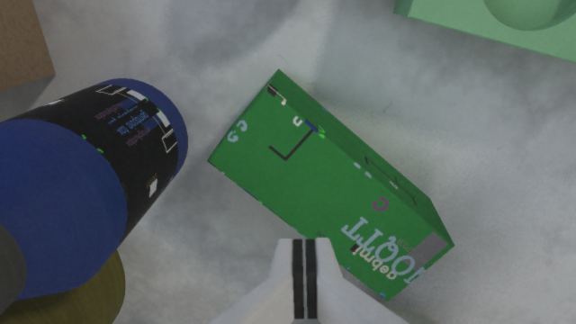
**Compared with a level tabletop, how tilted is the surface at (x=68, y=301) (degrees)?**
90°

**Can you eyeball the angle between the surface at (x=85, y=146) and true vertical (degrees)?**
1°

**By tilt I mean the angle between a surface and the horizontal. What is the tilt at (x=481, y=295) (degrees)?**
0°

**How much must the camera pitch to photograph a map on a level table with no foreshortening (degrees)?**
21°

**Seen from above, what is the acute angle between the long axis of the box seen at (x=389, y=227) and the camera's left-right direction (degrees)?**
40°

